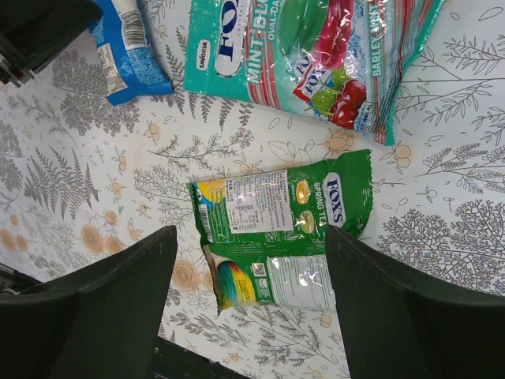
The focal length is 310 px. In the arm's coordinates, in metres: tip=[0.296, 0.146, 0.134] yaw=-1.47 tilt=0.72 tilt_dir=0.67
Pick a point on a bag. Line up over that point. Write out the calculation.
Bag: pixel (132, 71)
Spot straight below the gripper: (308, 184)
Offset right in the image ≈ -0.161 m
Offset up in the image ≈ 0.087 m
Image right, in the arm's axes = (cos(yaw), sin(yaw)) = (cos(-1.47), sin(-1.47)) = (0.101, -0.995)
Image up, in the arm's axes = (-sin(yaw), cos(yaw)) = (0.995, 0.101)
Move = offset right × image right + offset up × image up = -0.161 × (0.101, -0.995) + 0.087 × (0.995, 0.101) = (0.070, 0.169) m
New position = tip + move = (0.296, 0.146) + (0.070, 0.169) = (0.366, 0.315) m
Length of the move = √(0.070² + 0.169²) = 0.183 m
Lined up to begin with (within 0.02 m)? 0.183 ≥ 0.02, so no
